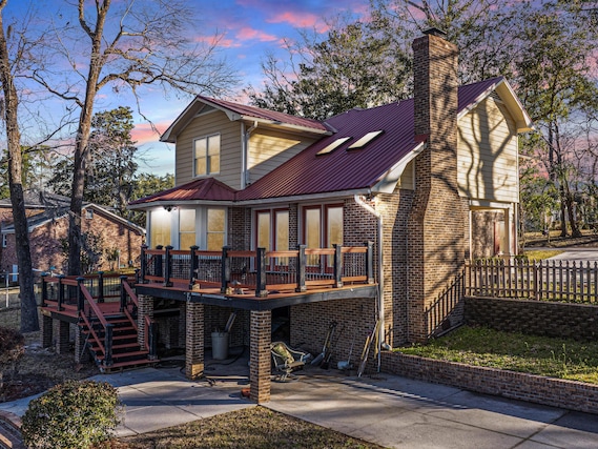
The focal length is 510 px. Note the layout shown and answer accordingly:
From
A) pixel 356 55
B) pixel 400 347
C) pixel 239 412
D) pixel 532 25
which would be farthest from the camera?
pixel 356 55

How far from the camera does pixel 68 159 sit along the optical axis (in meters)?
22.7

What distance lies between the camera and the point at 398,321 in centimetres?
1369

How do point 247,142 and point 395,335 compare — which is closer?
point 395,335

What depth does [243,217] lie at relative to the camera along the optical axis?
17.2 m

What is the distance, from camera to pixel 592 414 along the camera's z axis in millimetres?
9240

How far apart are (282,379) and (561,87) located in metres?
24.1

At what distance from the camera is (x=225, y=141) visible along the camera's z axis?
17469 millimetres

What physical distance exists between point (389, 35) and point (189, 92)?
48.4ft

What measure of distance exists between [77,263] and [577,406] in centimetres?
1927

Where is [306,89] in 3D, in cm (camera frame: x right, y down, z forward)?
(52, -932, 3500)

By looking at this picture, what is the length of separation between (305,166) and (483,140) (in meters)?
6.06

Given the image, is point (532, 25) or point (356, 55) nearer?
point (532, 25)

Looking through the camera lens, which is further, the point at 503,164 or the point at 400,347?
the point at 503,164

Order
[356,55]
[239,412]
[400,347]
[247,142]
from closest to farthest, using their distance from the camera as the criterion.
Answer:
[239,412] → [400,347] → [247,142] → [356,55]

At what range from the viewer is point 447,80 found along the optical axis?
14470 mm

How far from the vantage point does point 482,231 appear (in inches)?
688

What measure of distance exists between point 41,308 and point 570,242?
107 ft

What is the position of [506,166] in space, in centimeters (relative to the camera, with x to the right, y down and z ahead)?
(737, -206, 1777)

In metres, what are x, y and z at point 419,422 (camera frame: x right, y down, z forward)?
(2.20, 3.60, 9.14)

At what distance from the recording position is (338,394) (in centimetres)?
1100

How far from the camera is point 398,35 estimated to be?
3106 cm

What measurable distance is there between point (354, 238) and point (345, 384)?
3.77m
